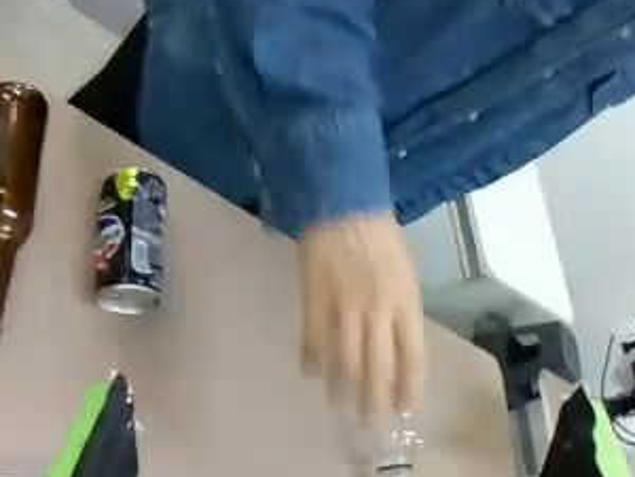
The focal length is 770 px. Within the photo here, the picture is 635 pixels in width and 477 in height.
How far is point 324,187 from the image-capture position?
20.78 inches

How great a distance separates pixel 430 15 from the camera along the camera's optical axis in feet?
2.232

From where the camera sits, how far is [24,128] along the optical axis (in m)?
0.527

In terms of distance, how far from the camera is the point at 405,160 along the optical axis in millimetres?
803

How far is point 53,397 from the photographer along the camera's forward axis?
0.530 m

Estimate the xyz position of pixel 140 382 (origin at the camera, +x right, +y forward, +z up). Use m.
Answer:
(-0.143, 0.608, -0.118)

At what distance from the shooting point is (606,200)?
343.2 cm

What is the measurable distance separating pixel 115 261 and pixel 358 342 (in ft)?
0.669

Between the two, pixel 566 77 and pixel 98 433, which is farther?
pixel 566 77

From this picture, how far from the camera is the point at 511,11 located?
665 mm

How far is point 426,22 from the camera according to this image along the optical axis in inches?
26.93

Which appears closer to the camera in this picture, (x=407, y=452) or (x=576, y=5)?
(x=576, y=5)

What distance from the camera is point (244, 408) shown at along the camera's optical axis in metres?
0.706

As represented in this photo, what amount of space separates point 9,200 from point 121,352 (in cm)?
16.6

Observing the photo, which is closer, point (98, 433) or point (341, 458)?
point (98, 433)

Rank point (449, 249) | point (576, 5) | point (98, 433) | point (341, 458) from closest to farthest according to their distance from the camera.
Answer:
1. point (98, 433)
2. point (576, 5)
3. point (341, 458)
4. point (449, 249)

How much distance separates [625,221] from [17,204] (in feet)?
11.304

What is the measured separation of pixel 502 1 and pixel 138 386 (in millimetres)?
463

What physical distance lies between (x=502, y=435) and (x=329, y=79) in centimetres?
86.4

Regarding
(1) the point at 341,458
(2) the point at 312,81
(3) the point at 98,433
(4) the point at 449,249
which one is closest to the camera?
(3) the point at 98,433

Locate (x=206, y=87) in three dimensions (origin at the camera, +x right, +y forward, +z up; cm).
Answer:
(-11.8, 79.9, 16.0)

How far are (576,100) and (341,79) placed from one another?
0.320 metres

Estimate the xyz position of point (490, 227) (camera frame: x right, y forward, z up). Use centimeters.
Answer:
(37.1, 162.4, 2.2)
